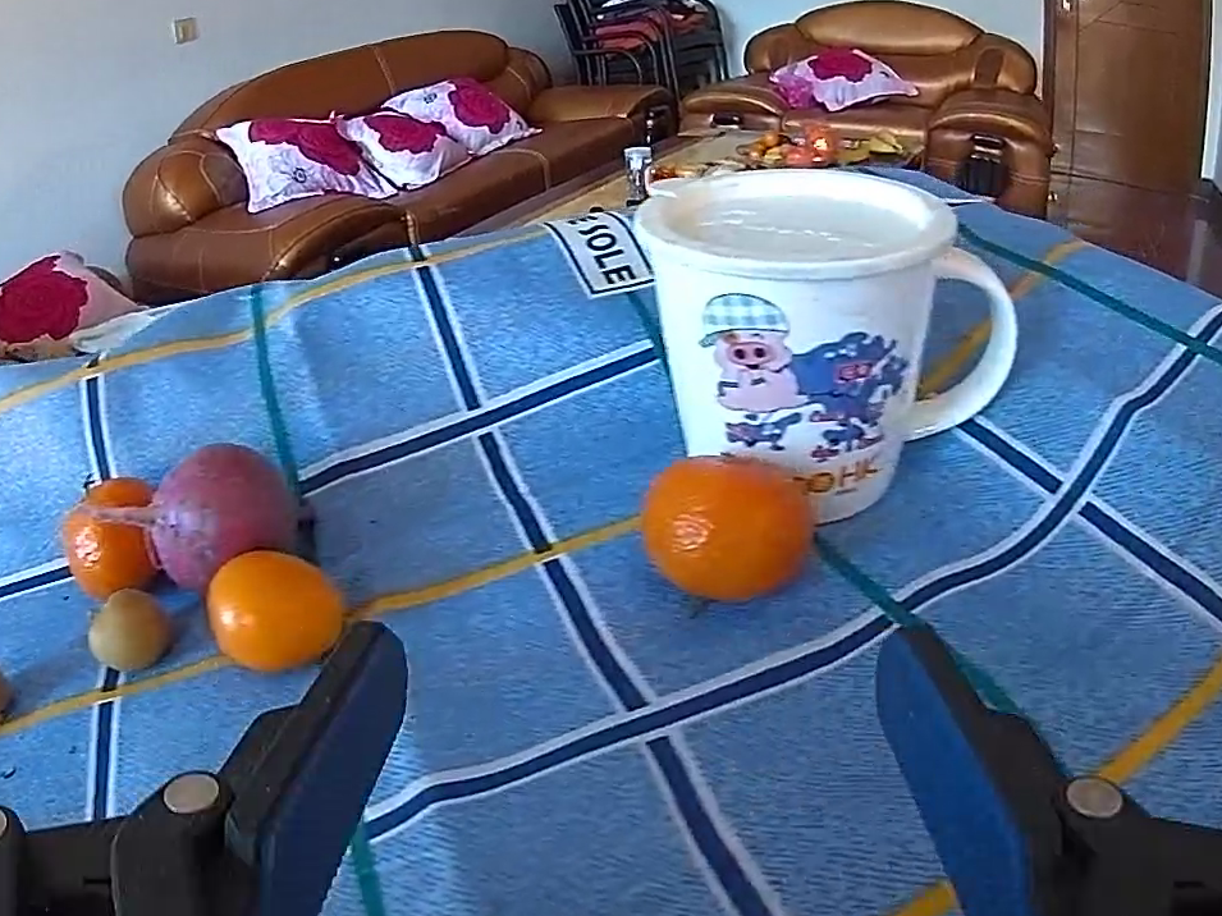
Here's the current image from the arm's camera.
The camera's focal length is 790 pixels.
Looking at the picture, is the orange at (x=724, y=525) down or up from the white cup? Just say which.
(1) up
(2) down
(2)
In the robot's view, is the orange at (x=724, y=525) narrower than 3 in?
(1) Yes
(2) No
(1)
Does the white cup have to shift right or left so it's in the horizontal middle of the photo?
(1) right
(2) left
(2)
